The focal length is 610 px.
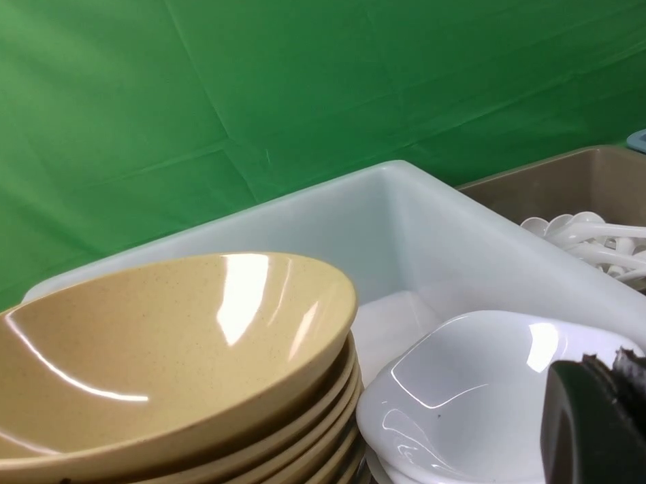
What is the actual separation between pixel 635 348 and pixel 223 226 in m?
0.42

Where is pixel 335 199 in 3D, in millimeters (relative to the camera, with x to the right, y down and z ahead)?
(13, -44, 634)

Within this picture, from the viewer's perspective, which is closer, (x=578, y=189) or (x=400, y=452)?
(x=400, y=452)

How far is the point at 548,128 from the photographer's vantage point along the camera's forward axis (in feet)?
2.33

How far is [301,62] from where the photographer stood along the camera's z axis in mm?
635

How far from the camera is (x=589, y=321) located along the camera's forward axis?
0.34 meters

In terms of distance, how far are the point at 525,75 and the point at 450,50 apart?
0.10 metres

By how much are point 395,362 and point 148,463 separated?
0.15 metres

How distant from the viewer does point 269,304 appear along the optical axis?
390mm

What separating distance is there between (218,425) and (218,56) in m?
0.46

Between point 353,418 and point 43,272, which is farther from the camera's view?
point 43,272

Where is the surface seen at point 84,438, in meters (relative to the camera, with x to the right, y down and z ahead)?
(-0.130, 0.108, 0.348)

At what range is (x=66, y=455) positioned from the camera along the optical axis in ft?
0.76

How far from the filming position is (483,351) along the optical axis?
1.132 feet

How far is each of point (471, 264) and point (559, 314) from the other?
126mm

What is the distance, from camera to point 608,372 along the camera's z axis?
4.12 inches

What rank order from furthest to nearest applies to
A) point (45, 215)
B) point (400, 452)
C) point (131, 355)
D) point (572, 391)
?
point (45, 215)
point (131, 355)
point (400, 452)
point (572, 391)

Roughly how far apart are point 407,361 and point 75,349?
8.10 inches

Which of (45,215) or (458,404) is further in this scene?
(45,215)

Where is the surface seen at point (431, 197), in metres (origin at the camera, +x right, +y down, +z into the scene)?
(0.097, -0.040, 0.544)

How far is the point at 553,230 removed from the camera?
2.094 ft

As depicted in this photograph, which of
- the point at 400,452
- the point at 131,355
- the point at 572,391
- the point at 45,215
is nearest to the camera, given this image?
the point at 572,391

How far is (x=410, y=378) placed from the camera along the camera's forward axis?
0.33 meters
